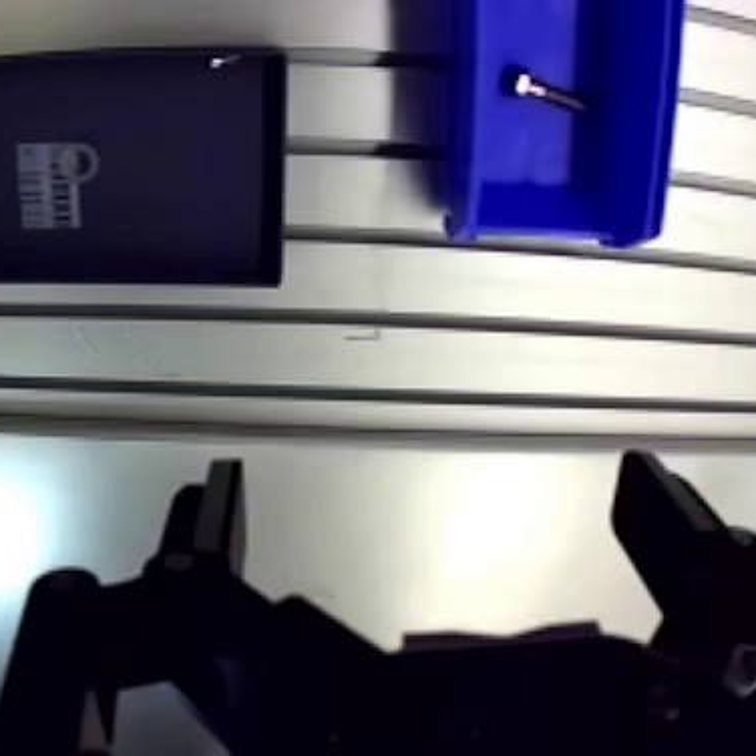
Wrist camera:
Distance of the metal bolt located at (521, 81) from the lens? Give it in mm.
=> 366 millimeters
